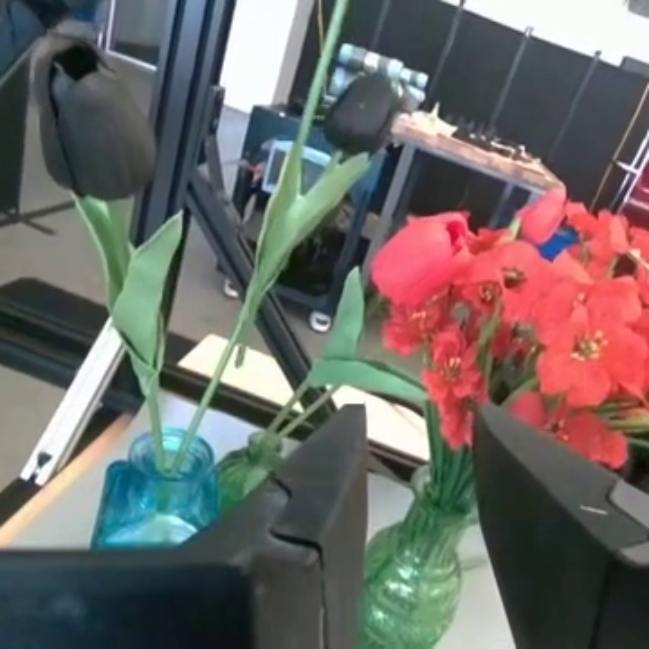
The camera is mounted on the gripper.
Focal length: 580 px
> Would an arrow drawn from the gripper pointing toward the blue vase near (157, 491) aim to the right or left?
Left.
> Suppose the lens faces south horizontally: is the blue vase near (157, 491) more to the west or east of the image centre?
East.
